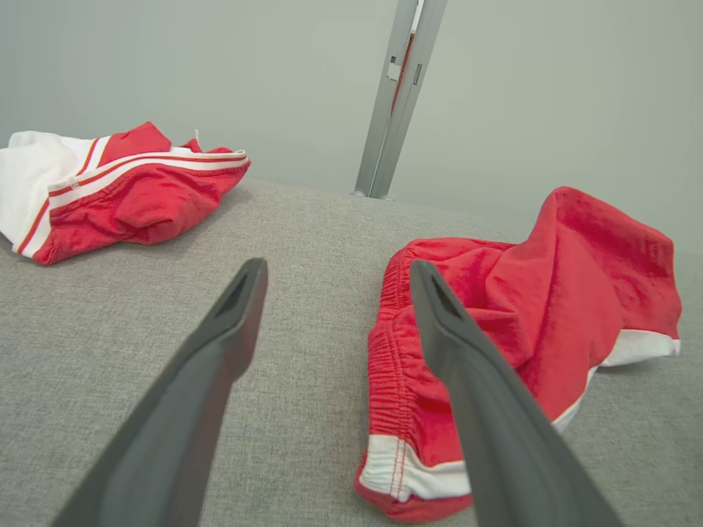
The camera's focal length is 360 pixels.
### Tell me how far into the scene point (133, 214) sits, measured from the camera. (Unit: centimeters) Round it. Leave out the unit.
24

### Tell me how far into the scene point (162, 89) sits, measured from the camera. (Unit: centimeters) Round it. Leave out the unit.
62

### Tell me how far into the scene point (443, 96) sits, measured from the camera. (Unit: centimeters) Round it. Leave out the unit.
66

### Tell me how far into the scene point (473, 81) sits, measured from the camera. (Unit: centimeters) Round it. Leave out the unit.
65

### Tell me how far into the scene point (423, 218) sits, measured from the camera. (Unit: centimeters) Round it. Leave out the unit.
42

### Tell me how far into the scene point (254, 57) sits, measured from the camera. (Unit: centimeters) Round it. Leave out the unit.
60

